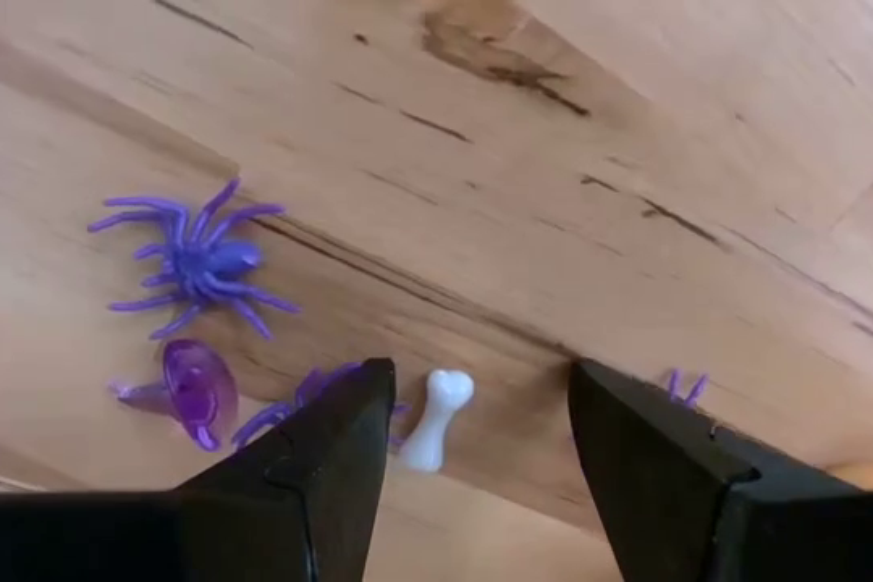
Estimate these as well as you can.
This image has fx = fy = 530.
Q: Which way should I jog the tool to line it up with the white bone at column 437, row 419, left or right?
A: left
